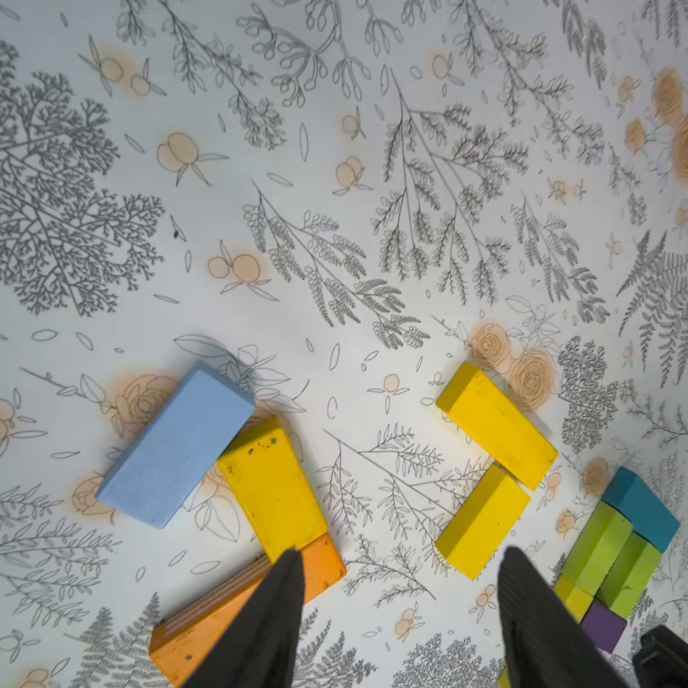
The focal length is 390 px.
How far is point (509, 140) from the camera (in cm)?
21.2
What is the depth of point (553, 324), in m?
0.251
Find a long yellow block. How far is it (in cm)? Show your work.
Position in the image: (259, 465)
Endpoints: (241, 432), (305, 546)
Size in the image = √((305 − 241)² + (546 − 432)²) = 131 px
Real size ≈ 6.2 cm
Distance = focal length × real size ÷ size in the image = 390 × 6.2 ÷ 131 = 18.5 cm
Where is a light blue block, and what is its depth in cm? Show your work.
Position in the image: (163, 465)
Endpoints: (147, 427), (205, 473)
Size in the image = √((205 − 147)² + (473 − 427)²) = 74 px
Real size ≈ 2.9 cm
Distance = focal length × real size ÷ size in the image = 390 × 2.9 ÷ 74 = 15.3 cm
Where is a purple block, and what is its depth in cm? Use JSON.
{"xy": [604, 624], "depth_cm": 31.1}
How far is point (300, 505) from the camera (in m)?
0.185
